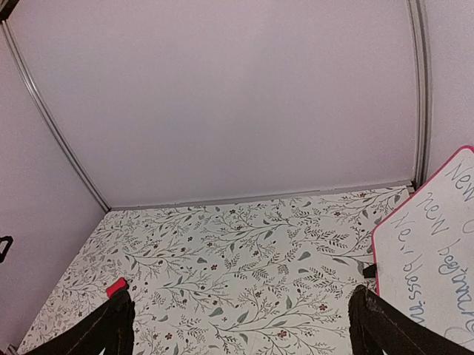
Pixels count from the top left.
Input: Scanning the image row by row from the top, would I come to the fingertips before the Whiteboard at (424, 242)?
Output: No.
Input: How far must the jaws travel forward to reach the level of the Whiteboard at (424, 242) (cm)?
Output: 18.7 cm.
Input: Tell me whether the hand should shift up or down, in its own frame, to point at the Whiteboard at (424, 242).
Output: The gripper should go down.
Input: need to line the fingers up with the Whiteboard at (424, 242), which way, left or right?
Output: Should be right.
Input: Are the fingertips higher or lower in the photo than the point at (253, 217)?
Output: In the photo, the fingertips appear lower than the point at (253, 217).
